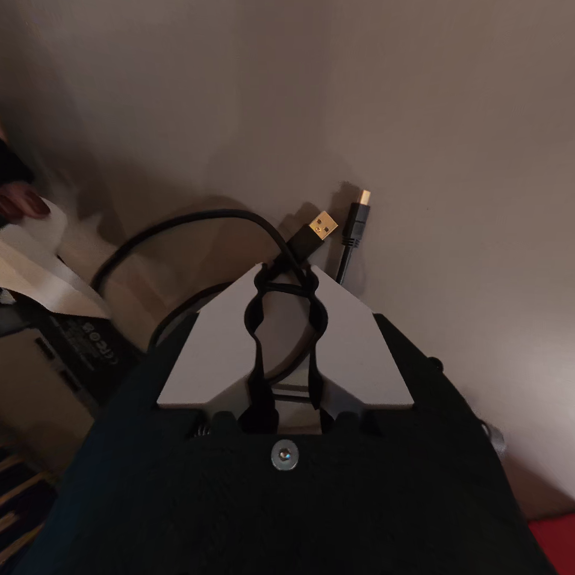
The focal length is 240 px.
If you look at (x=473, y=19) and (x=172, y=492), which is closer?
(x=172, y=492)

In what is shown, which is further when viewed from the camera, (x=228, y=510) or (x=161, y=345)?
(x=161, y=345)

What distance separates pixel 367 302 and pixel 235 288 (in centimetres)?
8.9

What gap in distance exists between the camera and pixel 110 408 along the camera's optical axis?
6.3 centimetres

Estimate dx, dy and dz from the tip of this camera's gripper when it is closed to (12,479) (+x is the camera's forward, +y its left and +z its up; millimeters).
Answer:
(76, 260, -195)

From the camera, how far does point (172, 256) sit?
0.17m

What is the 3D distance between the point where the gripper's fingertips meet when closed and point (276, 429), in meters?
0.13

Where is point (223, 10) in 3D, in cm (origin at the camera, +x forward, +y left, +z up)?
(12.9, 3.4, 14.8)

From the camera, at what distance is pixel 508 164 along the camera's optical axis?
12.7 centimetres

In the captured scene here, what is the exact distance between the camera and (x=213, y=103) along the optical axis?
14.1 centimetres

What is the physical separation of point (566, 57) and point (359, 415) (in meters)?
0.19

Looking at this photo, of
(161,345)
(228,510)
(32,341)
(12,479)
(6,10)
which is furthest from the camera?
(12,479)

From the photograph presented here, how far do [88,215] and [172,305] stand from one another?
0.280ft

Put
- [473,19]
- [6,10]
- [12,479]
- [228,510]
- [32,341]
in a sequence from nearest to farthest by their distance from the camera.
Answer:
[228,510], [473,19], [6,10], [32,341], [12,479]

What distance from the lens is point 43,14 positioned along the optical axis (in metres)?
0.14

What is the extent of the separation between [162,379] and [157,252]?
124 millimetres

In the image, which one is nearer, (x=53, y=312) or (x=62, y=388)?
(x=53, y=312)

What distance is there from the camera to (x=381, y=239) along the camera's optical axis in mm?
146

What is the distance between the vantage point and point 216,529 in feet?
0.13

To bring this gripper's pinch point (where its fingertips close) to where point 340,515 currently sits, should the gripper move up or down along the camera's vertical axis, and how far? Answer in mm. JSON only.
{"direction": "down", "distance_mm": 53}

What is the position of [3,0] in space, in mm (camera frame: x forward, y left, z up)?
(143, 169, 171)

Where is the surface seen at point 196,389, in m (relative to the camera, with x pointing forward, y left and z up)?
(0.067, 0.025, -0.028)

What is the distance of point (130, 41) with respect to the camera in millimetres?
139

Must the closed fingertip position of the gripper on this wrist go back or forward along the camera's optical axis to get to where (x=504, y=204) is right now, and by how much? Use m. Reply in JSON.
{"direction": "back", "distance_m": 0.022}

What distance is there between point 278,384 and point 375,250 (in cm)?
11.7

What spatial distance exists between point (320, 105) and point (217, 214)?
8.5cm

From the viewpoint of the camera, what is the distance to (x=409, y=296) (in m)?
0.15
